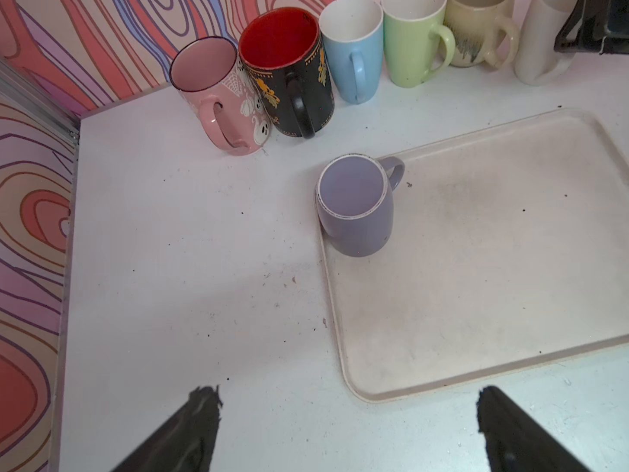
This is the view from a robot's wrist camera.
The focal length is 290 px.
Along the approach direction, how far is the tray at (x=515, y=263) past the fingertips (centimetres)? Answer in a sentence.
Answer: Depth-wise, along the approach, the tray lies in front of the fingers by 22.3 cm.
Is the gripper going to be short of the purple mug even after moving 8 cm in the direction it points? Return a boolean.
Answer: True
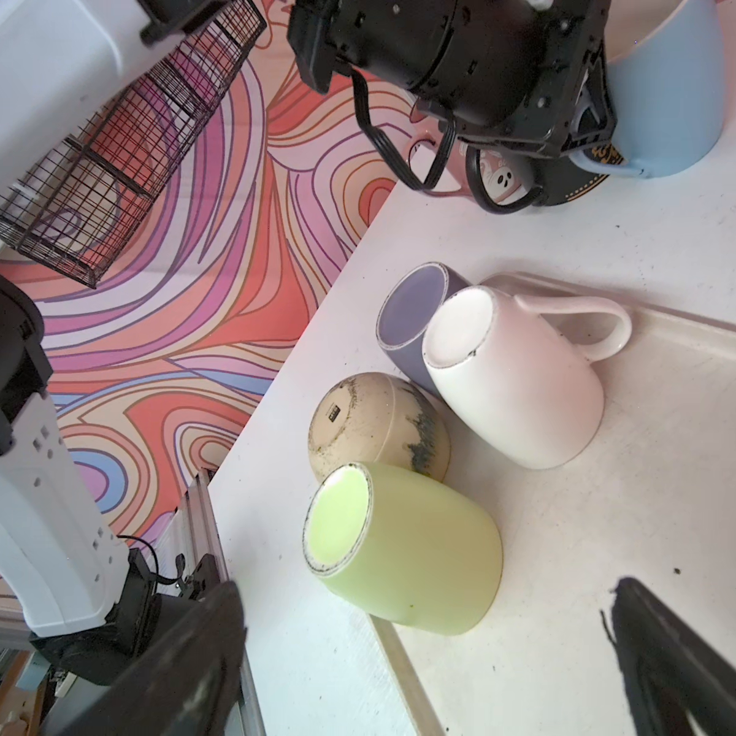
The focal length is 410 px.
Along the approach direction, how far is the light blue mug at (x=666, y=89) past the fingertips (centimetres)? Answer in a sentence.
Answer: Depth-wise, along the approach, the light blue mug at (x=666, y=89) lies in front of the fingers by 24.3 cm.
Is the gripper going to be short of the green mug at (x=410, y=554) even after moving 4 cm in the direction it points? Return a boolean.
Answer: True
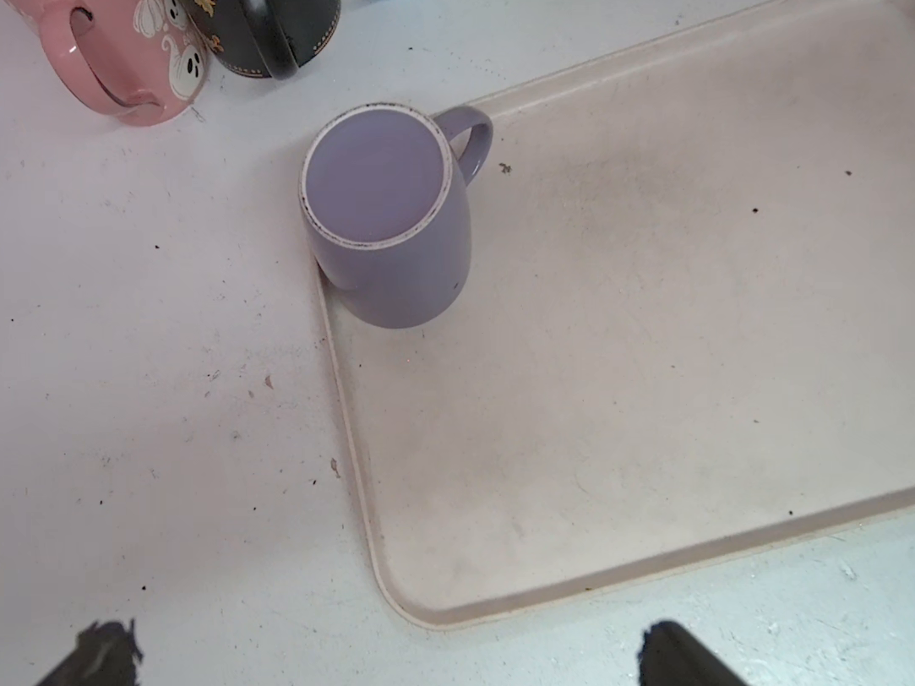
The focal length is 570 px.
Along the approach direction, how far is the purple mug at (x=389, y=217) past the fingertips (centimetres)? Answer in a sentence.
Answer: Depth-wise, along the approach, the purple mug at (x=389, y=217) lies in front of the fingers by 19.3 cm.
Is the gripper going to be short of the beige tray at (x=756, y=323) even after moving 40 cm in the direction it points? Return a boolean.
Answer: False
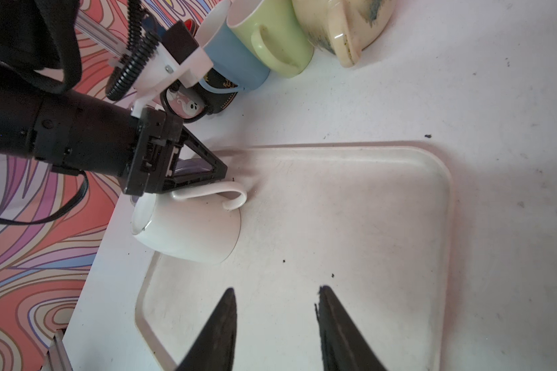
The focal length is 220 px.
Along the approach direction, how far is the yellow mug at (x=344, y=9) past the fingertips (centimetres)? Answer in a sentence.
Answer: Depth-wise, along the approach, the yellow mug at (x=344, y=9) lies in front of the fingers by 17.2 cm.
Is the gripper going to be short of the green mug at (x=270, y=34) even after moving 34 cm in the direction it points? Return a boolean.
Answer: False
